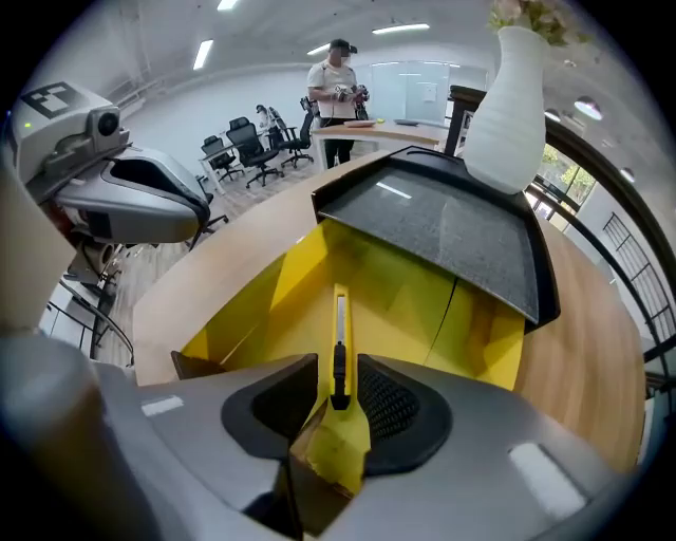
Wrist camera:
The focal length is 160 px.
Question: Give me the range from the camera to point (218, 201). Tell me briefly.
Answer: About 2.21 m from the camera.

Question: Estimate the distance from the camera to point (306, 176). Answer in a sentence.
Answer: Its depth is about 2.33 m.

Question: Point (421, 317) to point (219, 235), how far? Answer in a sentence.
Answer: They're about 0.34 m apart.

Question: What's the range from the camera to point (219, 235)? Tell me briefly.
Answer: Approximately 0.25 m.

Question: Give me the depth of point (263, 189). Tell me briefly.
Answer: Estimated at 2.19 m.

